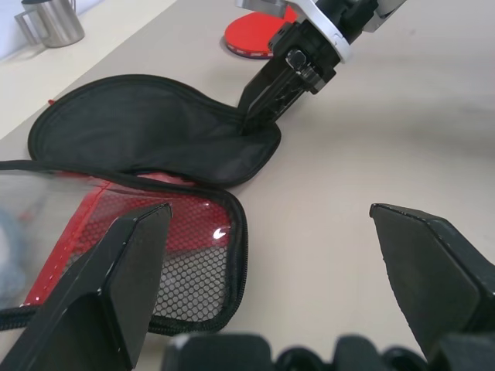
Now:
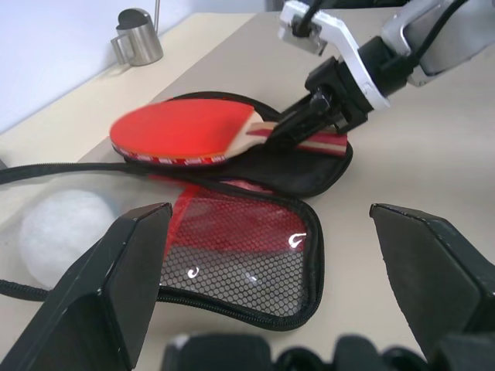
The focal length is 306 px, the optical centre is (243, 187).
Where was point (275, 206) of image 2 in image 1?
[198, 199]
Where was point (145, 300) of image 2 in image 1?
on the gripper
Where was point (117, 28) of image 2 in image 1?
[23, 2]
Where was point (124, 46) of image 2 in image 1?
[35, 24]
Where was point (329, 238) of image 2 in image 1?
[253, 229]
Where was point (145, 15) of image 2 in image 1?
out of view
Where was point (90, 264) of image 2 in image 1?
on the gripper
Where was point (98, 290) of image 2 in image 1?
on the gripper
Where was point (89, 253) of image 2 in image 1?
on the gripper
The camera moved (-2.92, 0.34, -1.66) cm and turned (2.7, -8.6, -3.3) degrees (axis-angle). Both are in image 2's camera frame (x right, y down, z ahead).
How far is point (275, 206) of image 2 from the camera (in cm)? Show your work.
Same point in image 1: (198, 199)
Lens distortion: small
Without the rotation = (198, 199) rotated by (-2.7, 8.6, 3.3) degrees = (243, 212)
Disparity in x = 243 − 275 = -32 px
Pixels from centre = 243 − 243 = 0 px
Depth = (focal length × move right − pixels from centre × move ahead) ÷ disparity = (306 × (-2.92) − 0 × (-1.66)) ÷ (-32) = (-893.52 − 0) ÷ (-32) = -893.52 ÷ (-32) = 27.9 cm
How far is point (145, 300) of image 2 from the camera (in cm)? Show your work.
Same point in image 1: it moves with the camera, so can't triangulate
Estimated depth ≈ 7.7 cm
